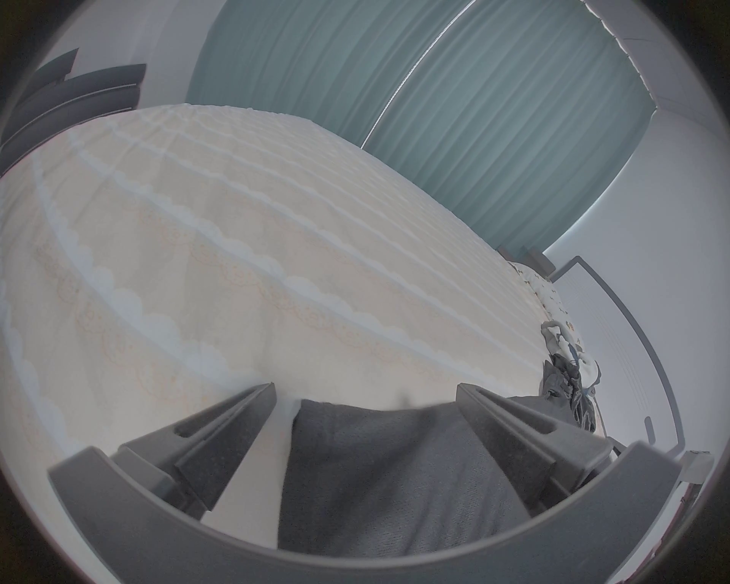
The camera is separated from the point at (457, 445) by 11.4 cm.
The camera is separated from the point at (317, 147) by 43.9 cm.
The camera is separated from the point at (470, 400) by 8.0 cm.
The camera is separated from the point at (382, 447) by 9.1 cm.
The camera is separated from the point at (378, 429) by 9.8 cm.
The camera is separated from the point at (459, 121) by 93.1 cm.
